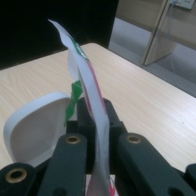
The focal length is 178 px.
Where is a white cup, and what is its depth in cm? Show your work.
Location: (37, 122)
Endpoints: (8, 150), (64, 113)
Apparent size = √((64 − 8)² + (150 − 113)²) = 67 px
Real size ≈ 6.0 cm
Distance from the camera = focal length × real size ÷ apparent size = 178 × 6.0 ÷ 67 = 15.9 cm
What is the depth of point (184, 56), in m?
2.072
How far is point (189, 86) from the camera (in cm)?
165.3
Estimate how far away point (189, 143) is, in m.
0.352
